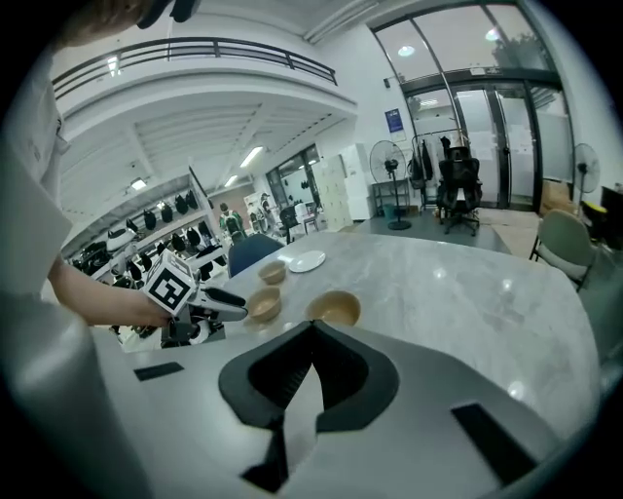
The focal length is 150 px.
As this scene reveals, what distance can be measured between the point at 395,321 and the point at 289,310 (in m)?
0.26

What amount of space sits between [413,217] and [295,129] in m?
3.35

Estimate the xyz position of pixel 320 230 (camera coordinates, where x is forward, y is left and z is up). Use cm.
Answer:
(416.2, -20.0, 51.7)

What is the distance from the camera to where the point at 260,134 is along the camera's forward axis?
2653mm

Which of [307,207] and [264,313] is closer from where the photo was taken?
[264,313]

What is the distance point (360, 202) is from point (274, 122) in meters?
2.46

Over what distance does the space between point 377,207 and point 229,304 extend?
343.5 centimetres

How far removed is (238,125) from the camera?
2.02 meters

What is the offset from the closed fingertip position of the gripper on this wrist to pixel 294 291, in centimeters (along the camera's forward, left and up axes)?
(34.0, 5.3, -8.2)

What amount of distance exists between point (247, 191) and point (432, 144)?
530.1 cm

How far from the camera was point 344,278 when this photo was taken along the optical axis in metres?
0.43

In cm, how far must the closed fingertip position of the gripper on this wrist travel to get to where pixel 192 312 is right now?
24.0

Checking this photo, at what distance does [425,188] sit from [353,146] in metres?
1.76

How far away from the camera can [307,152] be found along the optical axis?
13.074 feet

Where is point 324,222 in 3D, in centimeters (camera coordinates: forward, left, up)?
(422.1, -31.7, 75.3)

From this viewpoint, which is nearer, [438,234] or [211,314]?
[211,314]

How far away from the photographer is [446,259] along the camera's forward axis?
34.1 cm

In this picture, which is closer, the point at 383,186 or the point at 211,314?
the point at 211,314

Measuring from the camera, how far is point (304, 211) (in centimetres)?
450.1

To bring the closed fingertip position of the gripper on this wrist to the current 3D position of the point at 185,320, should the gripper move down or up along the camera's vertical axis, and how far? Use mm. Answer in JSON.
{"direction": "down", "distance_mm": 73}

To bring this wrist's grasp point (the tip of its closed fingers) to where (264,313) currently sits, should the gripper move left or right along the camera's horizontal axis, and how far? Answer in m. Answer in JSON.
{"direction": "left", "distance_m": 0.120}

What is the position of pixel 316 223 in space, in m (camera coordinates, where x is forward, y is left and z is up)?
(4.208, -0.090, 0.721)

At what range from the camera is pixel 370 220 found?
9.801ft

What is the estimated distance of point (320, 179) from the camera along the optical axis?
135.73 inches

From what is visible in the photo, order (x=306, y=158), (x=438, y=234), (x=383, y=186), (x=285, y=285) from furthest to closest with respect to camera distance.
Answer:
1. (x=306, y=158)
2. (x=383, y=186)
3. (x=438, y=234)
4. (x=285, y=285)

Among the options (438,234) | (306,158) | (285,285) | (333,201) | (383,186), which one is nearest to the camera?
(285,285)

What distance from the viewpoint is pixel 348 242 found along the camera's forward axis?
2.138 feet
